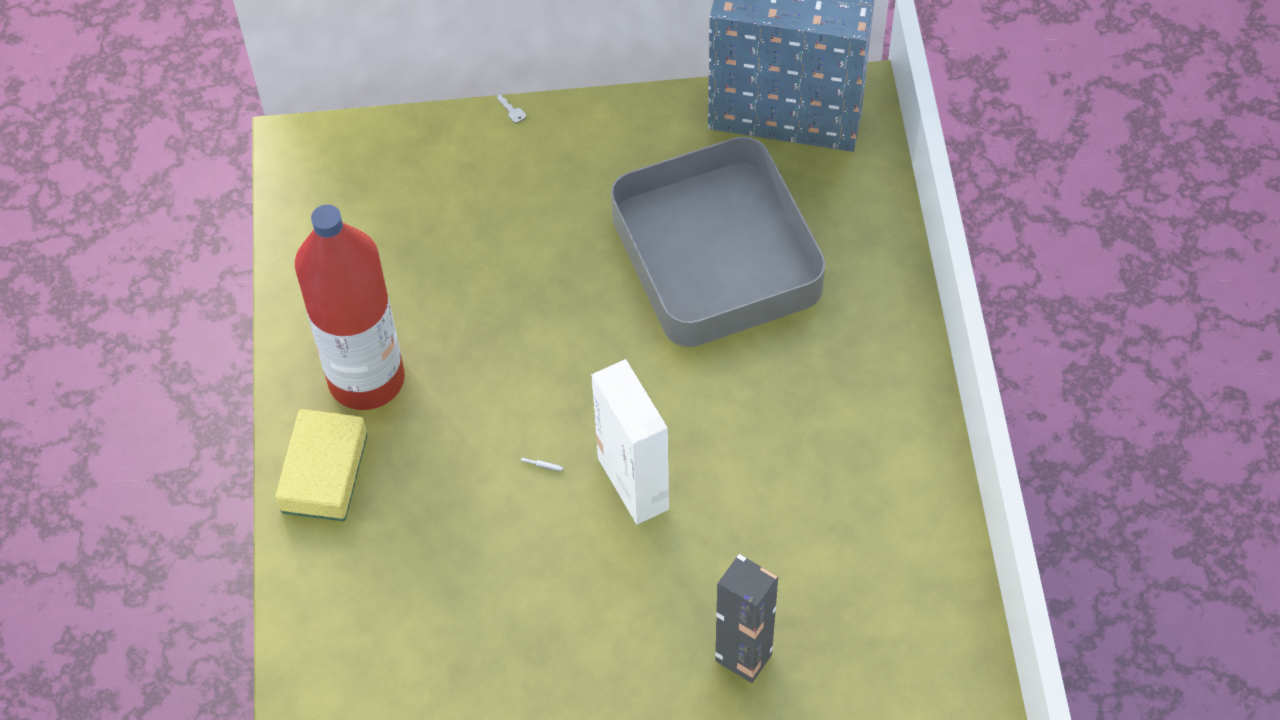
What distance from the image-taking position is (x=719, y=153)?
2511mm

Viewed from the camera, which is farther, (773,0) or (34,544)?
(34,544)

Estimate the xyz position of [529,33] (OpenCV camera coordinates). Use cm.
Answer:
(-14.1, -41.7, 270.3)

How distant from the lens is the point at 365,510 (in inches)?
90.80

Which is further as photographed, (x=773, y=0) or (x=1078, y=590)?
(x=1078, y=590)

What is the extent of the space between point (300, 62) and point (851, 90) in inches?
28.68

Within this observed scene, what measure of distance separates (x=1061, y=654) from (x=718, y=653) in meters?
1.011

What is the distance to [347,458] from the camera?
229.8cm

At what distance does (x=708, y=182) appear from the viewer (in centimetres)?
252.6

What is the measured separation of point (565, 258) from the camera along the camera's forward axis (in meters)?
2.476

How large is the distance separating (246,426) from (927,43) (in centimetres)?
133.0

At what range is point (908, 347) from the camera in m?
2.402

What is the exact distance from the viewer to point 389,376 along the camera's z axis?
234.2 centimetres

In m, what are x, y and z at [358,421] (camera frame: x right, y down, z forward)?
(-0.309, 0.067, 2.322)

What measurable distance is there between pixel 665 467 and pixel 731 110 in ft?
1.721

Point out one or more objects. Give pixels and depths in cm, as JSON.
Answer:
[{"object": "sponge", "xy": [321, 465], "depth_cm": 229.4}, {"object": "box", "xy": [789, 69], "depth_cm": 244.4}]

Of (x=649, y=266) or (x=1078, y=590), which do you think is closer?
(x=649, y=266)

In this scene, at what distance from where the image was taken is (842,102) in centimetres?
247.4
